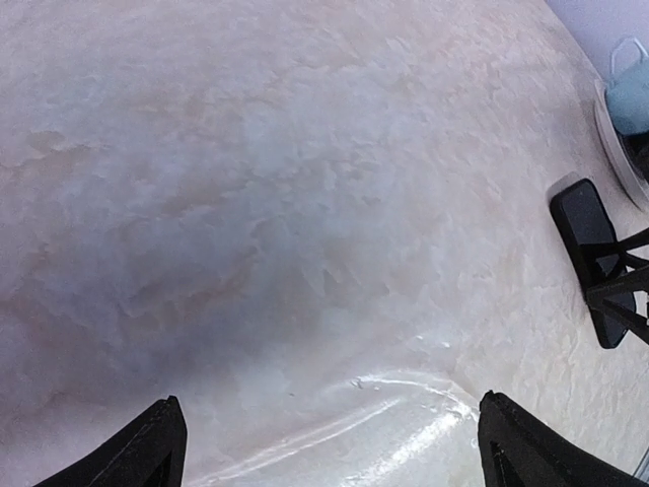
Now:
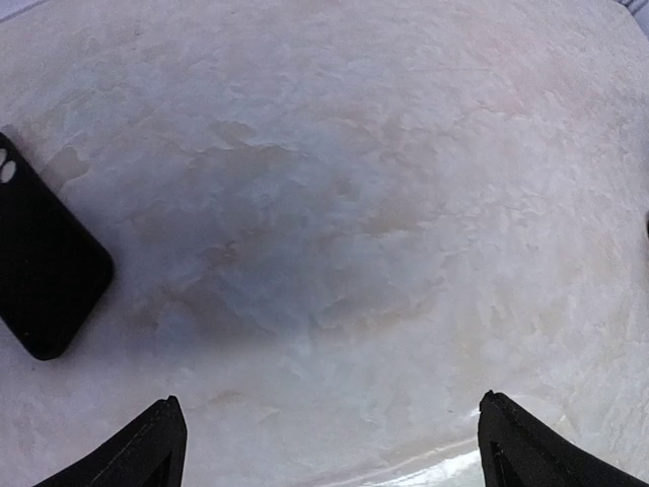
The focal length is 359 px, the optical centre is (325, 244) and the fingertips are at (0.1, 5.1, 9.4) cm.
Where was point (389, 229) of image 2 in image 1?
[191, 206]
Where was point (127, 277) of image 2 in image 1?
out of view
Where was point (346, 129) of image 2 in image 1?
[146, 115]
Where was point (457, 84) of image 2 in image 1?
[273, 48]
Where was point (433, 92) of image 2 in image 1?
[244, 61]
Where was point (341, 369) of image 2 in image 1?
[155, 359]
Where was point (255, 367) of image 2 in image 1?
[77, 366]
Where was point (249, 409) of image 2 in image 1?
[80, 408]
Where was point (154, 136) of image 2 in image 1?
out of view
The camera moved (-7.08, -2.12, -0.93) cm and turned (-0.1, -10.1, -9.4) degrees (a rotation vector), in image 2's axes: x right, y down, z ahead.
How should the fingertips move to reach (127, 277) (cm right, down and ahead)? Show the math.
Match in image 1: out of view, so can't triangulate
Depth ≈ 17.2 cm
Right of the camera ≈ -10.7 cm
Down from the camera ≈ 1.8 cm
From the fingertips = (right, down, depth) - fingertips = (-10.7, 1.8, 17.2) - (0.1, 5.1, 9.4) = (-10.8, -3.3, 7.8) cm
Between the fingers? no
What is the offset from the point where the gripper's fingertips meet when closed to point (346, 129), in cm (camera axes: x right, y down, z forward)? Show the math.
Match in image 1: (146, 115)
Lens distortion: too large to triangulate
Depth ≈ 20.9 cm
Right of the camera ≈ 1.3 cm
Down from the camera ≈ -6.9 cm
From the fingertips = (right, down, depth) - fingertips = (1.3, -6.9, 20.9) - (0.1, 5.1, 9.4) = (1.2, -12.0, 11.5) cm
Between the fingers? no
